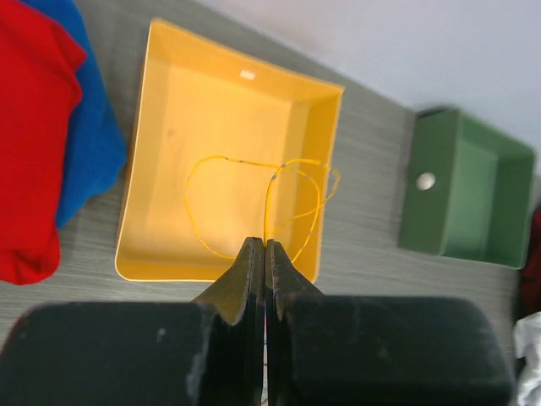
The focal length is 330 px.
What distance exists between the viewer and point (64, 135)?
0.226 metres

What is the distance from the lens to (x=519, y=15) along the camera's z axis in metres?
0.260

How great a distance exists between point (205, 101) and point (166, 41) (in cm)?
6.8

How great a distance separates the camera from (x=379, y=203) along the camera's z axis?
43.5 cm

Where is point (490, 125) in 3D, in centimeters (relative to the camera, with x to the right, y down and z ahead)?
(29.8, -10.8, 44.7)

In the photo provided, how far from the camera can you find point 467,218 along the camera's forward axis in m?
0.513

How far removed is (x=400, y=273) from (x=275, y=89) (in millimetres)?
297

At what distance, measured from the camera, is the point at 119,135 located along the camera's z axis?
0.258m

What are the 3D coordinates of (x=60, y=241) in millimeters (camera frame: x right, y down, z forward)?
(-179, 31, 279)

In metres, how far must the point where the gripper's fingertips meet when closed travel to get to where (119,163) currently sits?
0.161

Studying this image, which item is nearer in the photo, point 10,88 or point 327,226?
point 10,88

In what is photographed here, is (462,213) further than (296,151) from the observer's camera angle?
Yes

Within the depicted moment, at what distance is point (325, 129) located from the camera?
0.339m

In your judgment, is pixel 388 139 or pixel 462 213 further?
pixel 462 213

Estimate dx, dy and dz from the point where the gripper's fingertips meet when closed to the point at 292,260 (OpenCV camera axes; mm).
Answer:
(27, 41, 209)

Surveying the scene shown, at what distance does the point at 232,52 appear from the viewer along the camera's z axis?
0.911 ft

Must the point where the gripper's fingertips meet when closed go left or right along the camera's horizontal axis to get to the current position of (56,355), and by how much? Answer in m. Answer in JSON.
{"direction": "left", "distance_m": 0.017}

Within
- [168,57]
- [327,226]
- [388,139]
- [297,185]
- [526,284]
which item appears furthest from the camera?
[526,284]

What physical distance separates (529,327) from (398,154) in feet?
1.253

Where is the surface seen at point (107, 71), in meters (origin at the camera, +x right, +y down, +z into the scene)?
(-0.145, -0.118, 0.292)

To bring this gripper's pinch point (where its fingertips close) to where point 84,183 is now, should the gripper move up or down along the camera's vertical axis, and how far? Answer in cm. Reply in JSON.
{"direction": "up", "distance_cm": 3.4}

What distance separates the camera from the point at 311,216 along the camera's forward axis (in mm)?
342

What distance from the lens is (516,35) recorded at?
281 mm

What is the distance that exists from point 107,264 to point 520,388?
69.4cm

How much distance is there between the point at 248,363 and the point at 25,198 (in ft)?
0.746

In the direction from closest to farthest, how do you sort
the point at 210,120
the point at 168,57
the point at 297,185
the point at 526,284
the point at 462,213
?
the point at 168,57 → the point at 210,120 → the point at 297,185 → the point at 462,213 → the point at 526,284

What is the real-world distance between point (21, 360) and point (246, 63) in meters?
0.297
